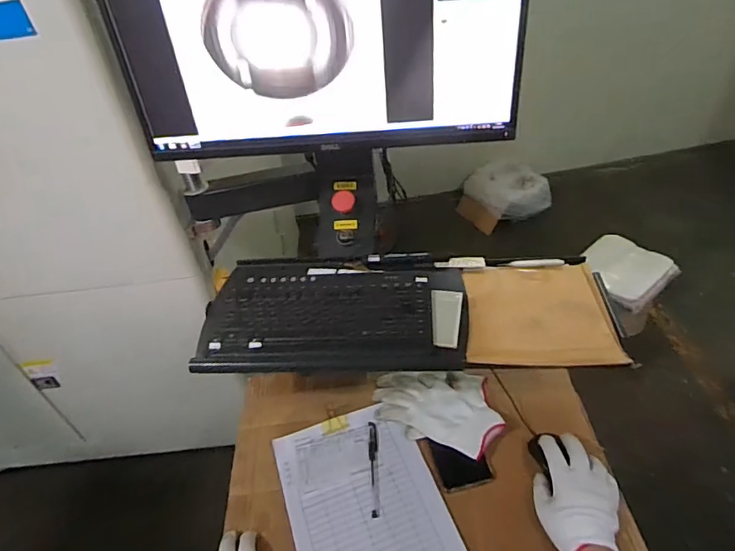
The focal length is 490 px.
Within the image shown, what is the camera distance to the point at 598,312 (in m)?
0.693

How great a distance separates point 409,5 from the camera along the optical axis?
0.628 m

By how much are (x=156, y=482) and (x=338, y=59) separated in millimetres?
1270

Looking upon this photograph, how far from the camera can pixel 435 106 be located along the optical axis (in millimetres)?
702

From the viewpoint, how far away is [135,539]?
4.459ft

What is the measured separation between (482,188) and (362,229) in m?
1.532

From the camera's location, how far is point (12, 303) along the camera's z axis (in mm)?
1080

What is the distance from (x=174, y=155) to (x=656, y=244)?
72.66 inches

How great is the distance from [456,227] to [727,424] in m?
1.433

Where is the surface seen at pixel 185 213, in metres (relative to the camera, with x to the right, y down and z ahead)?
(-0.346, -0.117, 0.944)

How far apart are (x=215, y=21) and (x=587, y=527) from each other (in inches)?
31.52

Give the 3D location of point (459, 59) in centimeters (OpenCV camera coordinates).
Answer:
(12.6, -29.5, 67.0)

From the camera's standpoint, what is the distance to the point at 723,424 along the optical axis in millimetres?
1324

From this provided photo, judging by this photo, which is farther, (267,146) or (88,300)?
(88,300)

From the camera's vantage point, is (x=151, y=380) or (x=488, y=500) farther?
(x=151, y=380)

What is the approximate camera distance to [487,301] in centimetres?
72.5

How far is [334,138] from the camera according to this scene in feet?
2.474

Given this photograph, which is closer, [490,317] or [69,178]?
[490,317]

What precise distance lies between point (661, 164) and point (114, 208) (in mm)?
1996

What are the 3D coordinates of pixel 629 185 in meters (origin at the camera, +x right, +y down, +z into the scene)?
(1.083, -0.371, 2.011)

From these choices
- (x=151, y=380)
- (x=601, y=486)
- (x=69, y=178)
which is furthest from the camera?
(x=151, y=380)

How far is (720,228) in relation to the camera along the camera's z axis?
1809mm

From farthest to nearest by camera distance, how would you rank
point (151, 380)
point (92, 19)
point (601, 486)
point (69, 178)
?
point (151, 380) → point (69, 178) → point (92, 19) → point (601, 486)
